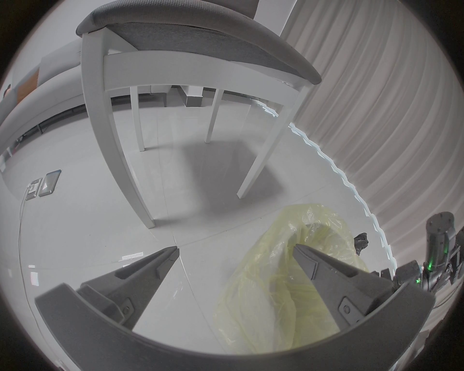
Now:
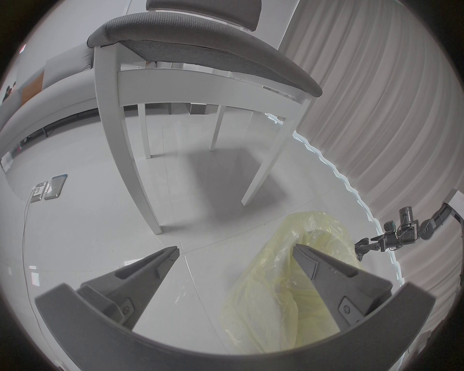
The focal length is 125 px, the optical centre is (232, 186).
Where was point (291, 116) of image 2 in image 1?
[288, 104]
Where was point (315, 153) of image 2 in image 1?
[313, 147]
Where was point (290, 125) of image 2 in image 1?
[288, 114]
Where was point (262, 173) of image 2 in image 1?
[258, 165]
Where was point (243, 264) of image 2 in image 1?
[239, 259]
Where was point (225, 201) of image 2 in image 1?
[220, 194]
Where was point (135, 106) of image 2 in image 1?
[128, 98]
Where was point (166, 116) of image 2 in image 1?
[161, 108]
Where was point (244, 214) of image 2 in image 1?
[240, 208]
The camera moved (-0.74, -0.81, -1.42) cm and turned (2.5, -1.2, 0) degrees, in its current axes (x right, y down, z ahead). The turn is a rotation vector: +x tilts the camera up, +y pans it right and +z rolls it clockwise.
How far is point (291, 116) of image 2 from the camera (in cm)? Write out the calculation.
In image 1: (288, 104)
Lens distortion: too large to triangulate
Depth ~ 23.3 cm
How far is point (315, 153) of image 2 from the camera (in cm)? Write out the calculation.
In image 1: (313, 147)
Lens distortion: too large to triangulate
Depth ~ 125.7 cm
